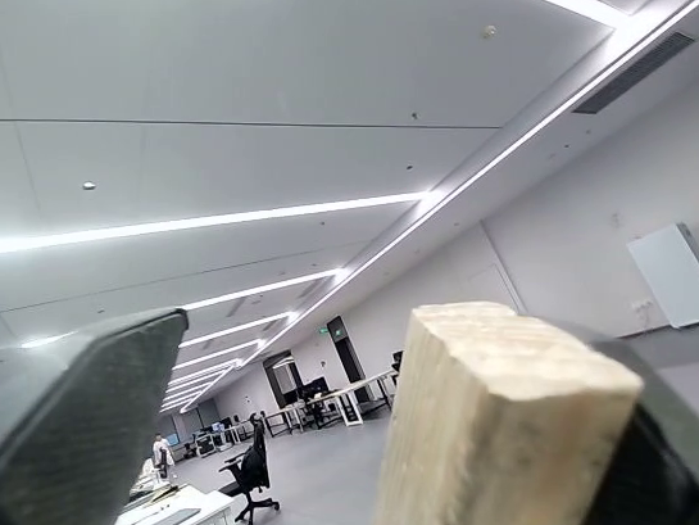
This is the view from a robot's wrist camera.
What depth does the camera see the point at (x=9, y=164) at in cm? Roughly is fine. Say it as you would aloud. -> Two hundred six centimetres.
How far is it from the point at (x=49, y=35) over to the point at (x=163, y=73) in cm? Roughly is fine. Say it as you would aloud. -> Forty-seven centimetres.
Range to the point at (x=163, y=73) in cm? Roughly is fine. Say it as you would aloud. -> One hundred ninety-seven centimetres.
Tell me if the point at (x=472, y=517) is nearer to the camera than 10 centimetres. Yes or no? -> Yes.
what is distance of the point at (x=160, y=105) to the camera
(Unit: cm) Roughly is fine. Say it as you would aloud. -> Two hundred twelve centimetres.
